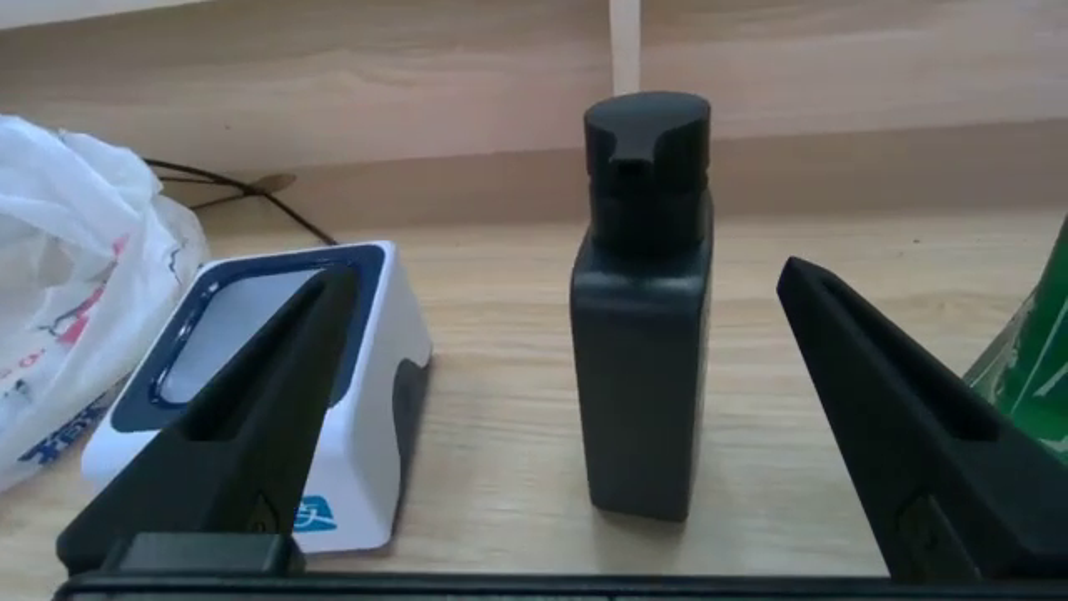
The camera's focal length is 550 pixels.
gripper opening for the bottle seen at column 641, row 368 ... 3cm.
the bottle seen at column 641, row 368 distance to camera ... 14cm.
